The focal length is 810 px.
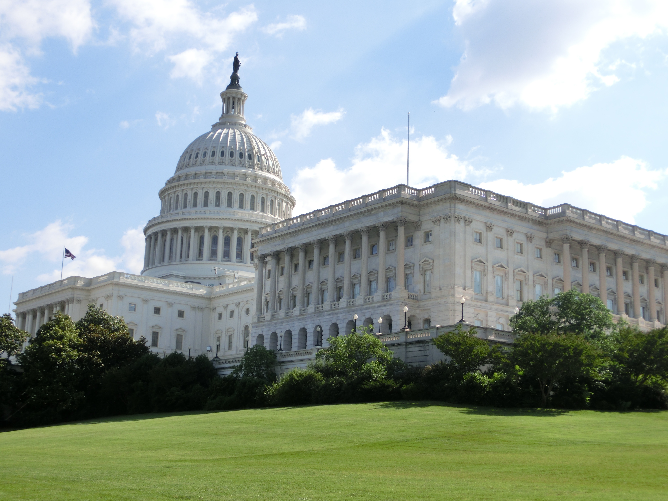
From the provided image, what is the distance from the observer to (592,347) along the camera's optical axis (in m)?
51.8

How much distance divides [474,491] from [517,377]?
1193 inches

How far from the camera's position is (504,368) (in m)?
54.0

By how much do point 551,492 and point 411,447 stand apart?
463 inches

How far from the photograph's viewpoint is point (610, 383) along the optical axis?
54312 mm

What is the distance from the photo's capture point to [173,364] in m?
75.2

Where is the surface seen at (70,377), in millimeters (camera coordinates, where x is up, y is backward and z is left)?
(-11564, -73562, 24046)

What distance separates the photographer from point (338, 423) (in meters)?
43.8

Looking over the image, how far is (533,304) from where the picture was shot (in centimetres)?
6906

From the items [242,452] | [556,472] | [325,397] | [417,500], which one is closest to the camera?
[417,500]

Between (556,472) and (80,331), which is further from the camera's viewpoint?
(80,331)

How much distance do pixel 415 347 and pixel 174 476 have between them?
125 feet

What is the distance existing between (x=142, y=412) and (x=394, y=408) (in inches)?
1225

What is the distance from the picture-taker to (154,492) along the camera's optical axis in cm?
2384

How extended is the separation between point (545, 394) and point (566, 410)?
2.16 m

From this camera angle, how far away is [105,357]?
78875mm

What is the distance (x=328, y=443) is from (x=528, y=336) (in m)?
21.2

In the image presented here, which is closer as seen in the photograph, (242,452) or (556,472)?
(556,472)

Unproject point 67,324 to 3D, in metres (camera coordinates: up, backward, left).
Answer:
(-7.22, -79.12, 26.13)

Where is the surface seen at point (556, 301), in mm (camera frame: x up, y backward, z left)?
(-4416, -69375, -19152)

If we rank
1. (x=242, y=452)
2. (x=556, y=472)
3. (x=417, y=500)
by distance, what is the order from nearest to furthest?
1. (x=417, y=500)
2. (x=556, y=472)
3. (x=242, y=452)

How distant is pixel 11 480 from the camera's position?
89.8ft

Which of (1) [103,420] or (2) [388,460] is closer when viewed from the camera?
(2) [388,460]
